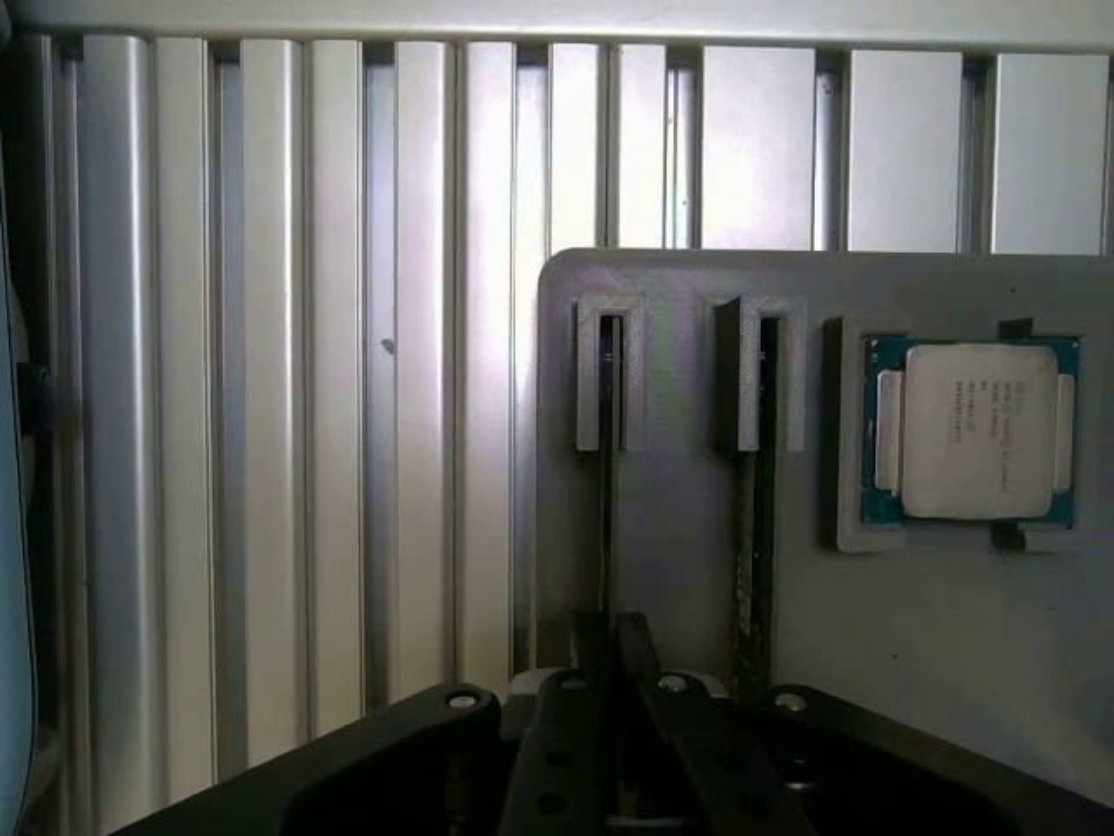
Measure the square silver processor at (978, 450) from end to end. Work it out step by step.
Physical span ≈ 4.2 cm
Opposite edges: (976, 519), (982, 344)
Span in the image = √((982 - 976)² + (519 - 344)²) = 175 px
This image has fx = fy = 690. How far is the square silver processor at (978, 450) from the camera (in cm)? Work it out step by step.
Depth = focal length × physical span / span in the image = 690 × 4.2 / 175 = 16.6 cm
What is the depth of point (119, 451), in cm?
18.2
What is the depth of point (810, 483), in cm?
17.6
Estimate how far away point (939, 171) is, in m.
0.182
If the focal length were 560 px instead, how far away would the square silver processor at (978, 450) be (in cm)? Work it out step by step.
Depth = focal length × physical span / span in the image = 560 × 4.2 / 175 = 13.4 cm
